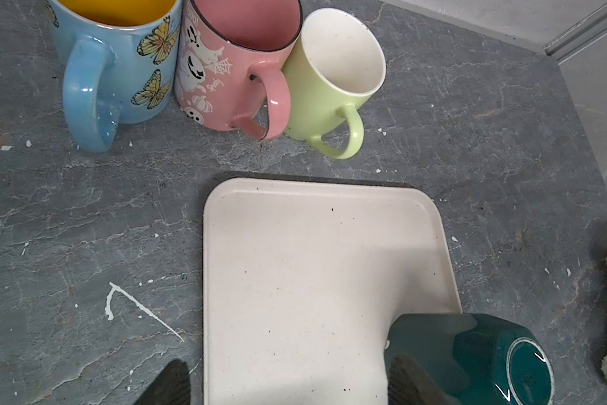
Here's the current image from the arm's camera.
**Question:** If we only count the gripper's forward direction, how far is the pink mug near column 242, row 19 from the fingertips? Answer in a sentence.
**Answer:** The gripper's remaining advance to be level with the pink mug near column 242, row 19 is 10.5 inches.

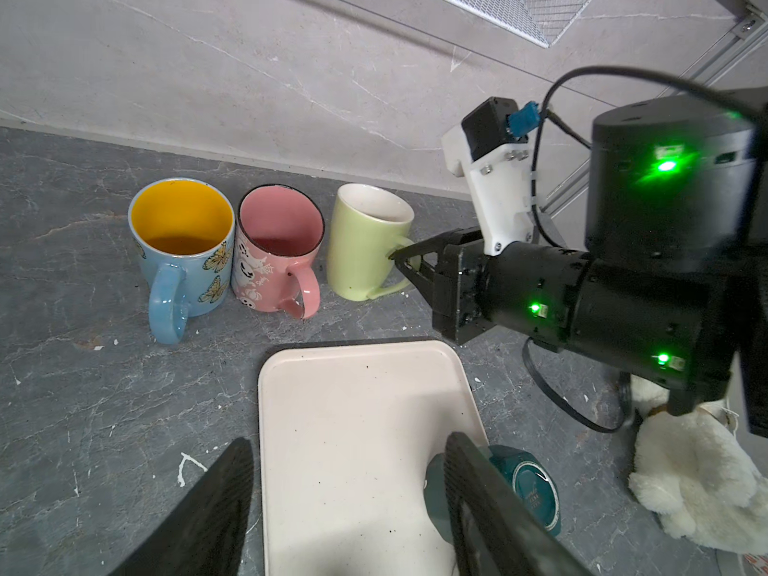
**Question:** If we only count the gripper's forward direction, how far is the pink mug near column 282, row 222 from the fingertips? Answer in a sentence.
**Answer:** The gripper's remaining advance to be level with the pink mug near column 282, row 222 is 11.5 inches.

